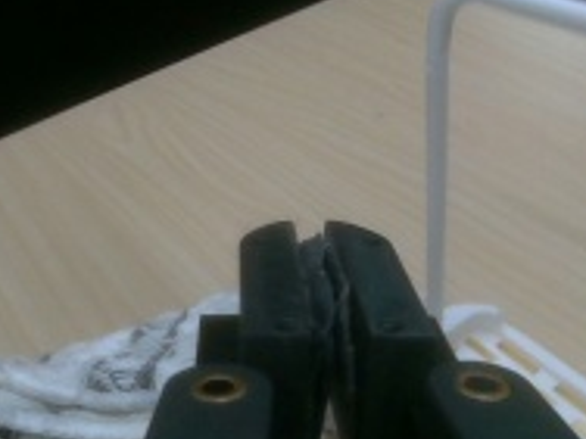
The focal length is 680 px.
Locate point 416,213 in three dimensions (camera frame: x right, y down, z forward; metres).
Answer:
(0.073, -0.004, 0.414)

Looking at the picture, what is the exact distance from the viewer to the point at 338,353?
0.083 meters

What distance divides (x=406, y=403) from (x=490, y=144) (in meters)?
0.408

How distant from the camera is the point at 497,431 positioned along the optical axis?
0.209 ft

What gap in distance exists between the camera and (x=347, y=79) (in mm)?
538

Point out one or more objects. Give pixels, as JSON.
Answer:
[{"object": "upright hoop", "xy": [584, 10]}]

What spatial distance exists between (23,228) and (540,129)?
1.147ft

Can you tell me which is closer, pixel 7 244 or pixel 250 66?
pixel 7 244

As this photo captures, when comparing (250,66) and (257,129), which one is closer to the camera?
(257,129)

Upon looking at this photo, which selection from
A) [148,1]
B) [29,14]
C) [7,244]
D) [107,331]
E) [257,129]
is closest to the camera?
[107,331]

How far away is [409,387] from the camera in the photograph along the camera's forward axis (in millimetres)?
75

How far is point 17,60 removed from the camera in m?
1.041

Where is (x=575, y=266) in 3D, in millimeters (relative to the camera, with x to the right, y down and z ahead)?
(149, 25, 371)

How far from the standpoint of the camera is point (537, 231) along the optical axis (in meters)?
0.394

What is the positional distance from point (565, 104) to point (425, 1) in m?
0.197

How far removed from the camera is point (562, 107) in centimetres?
48.3

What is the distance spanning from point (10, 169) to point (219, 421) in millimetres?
471

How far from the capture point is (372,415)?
0.076 metres
